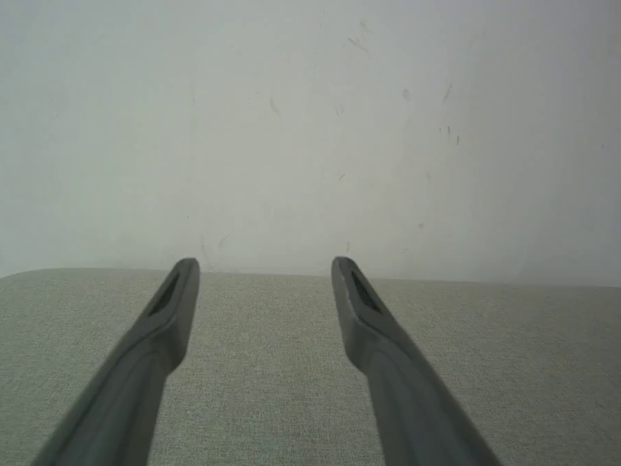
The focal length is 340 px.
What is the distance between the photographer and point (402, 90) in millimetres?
536

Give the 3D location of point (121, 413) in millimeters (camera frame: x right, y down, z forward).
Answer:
(-33, 31, 57)

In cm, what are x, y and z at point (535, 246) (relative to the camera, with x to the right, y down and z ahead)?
(41.3, 2.5, 66.9)

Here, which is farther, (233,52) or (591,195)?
(591,195)

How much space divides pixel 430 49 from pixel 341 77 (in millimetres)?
138

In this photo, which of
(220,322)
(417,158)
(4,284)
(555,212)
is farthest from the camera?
(555,212)

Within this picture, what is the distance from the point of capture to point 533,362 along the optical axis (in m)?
0.355

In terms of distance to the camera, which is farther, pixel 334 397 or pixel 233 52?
pixel 233 52

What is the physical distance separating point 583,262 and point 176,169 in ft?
2.533

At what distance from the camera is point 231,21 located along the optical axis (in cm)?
47.4

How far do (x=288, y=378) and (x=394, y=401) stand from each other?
0.256m

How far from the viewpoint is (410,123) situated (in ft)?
1.830

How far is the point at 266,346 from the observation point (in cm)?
33.9

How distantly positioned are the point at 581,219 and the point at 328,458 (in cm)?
65.5

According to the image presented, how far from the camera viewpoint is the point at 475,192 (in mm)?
616

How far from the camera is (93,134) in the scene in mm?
517

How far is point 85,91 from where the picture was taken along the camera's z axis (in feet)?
1.606

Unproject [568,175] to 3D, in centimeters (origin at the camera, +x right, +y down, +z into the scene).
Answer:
(44.3, -9.9, 61.8)

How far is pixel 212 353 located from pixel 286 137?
355 mm

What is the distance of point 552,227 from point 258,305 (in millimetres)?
565

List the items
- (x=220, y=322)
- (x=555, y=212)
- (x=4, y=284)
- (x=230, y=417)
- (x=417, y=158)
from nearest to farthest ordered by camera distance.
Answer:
1. (x=230, y=417)
2. (x=220, y=322)
3. (x=4, y=284)
4. (x=417, y=158)
5. (x=555, y=212)

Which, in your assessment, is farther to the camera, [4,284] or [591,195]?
[591,195]

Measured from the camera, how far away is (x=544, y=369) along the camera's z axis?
13.73 inches
